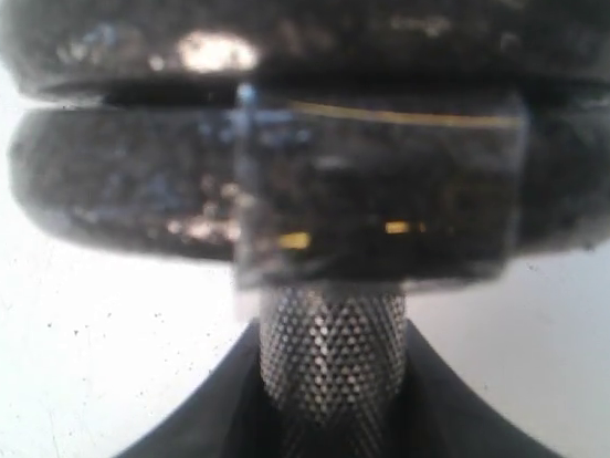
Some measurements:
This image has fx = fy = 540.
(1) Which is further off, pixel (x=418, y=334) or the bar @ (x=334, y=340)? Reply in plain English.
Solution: Farther: pixel (x=418, y=334)
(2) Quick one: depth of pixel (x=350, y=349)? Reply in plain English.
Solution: It's roughly 8.0 centimeters from the lens.
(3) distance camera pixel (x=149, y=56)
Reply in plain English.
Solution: Pixel (x=149, y=56) sits about 6.0 centimeters away.
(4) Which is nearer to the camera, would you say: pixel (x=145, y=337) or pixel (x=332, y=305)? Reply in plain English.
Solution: The closer one is pixel (x=332, y=305).
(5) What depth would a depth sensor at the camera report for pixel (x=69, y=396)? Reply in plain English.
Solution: The camera is 19.5 centimeters from pixel (x=69, y=396).
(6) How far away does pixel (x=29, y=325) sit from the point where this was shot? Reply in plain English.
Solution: It's about 20.2 centimeters away.
